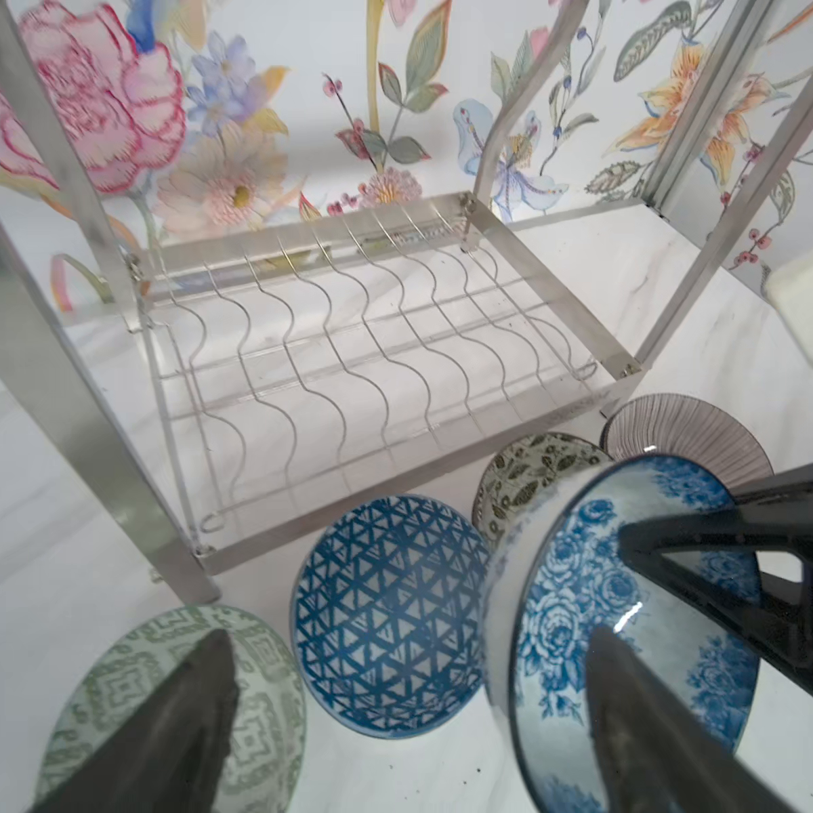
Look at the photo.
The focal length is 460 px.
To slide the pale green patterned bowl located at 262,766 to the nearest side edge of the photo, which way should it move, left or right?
Left.
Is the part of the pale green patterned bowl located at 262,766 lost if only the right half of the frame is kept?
Yes.
